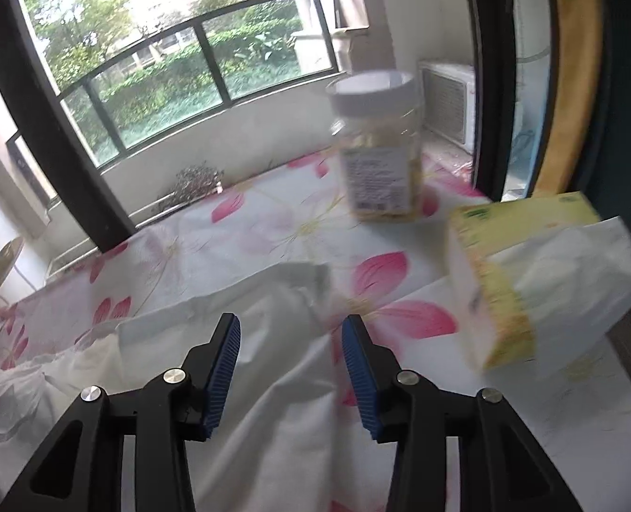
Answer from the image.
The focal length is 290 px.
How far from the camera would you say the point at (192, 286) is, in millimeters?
245 millimeters.
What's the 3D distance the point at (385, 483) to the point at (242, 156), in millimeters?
It's about 1788 millimeters.
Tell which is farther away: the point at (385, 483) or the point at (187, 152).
the point at (187, 152)
